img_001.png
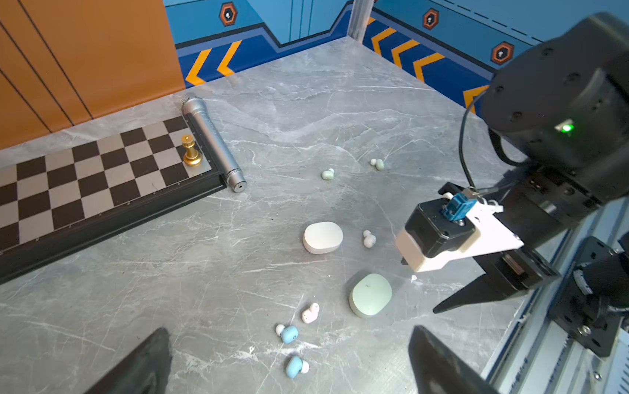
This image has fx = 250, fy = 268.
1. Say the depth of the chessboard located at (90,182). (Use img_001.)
About 0.336 m.
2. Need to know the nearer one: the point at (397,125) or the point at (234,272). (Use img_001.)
The point at (234,272).
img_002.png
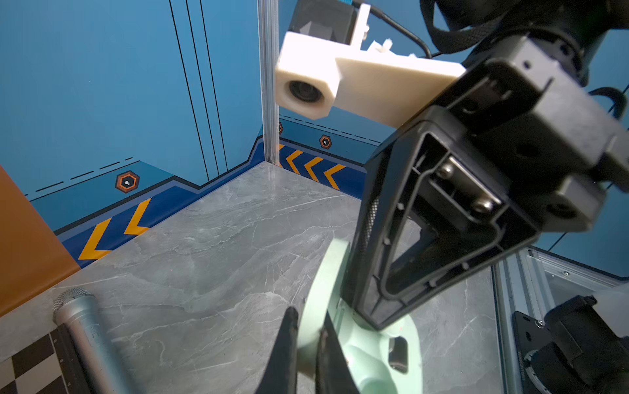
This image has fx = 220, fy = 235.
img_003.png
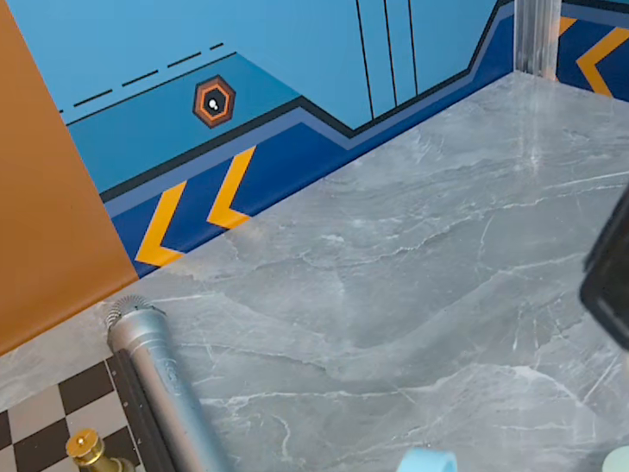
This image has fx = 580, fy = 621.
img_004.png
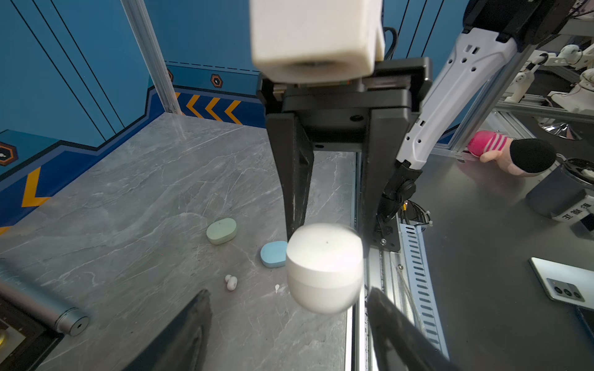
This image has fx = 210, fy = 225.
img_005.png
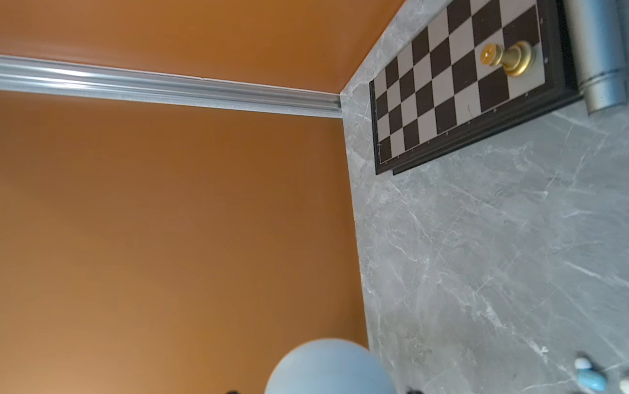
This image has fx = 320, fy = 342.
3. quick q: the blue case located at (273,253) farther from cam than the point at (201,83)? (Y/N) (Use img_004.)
N.
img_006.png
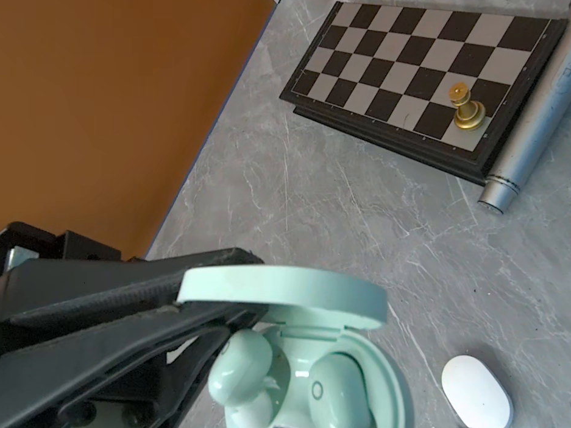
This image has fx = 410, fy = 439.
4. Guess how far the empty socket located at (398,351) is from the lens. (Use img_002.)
About 0.094 m.
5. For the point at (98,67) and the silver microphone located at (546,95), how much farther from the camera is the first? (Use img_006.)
About 0.284 m.
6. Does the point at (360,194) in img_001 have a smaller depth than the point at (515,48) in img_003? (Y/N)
Y.
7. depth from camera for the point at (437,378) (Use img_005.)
About 0.473 m.
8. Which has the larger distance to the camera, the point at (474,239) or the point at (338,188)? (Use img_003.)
The point at (338,188).
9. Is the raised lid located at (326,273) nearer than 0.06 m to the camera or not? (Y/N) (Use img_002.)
N.
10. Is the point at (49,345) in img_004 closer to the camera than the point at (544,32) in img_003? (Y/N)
Y.
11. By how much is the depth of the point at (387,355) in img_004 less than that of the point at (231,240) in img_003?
0.523 m.
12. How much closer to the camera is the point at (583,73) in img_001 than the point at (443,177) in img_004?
0.417 m.
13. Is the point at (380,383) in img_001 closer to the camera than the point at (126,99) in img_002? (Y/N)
Y.
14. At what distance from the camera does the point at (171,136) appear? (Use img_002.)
About 0.529 m.
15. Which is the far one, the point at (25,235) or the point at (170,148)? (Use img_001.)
The point at (170,148).
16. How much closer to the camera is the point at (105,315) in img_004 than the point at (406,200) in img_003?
0.261 m.
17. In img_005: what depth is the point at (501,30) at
About 0.340 m.
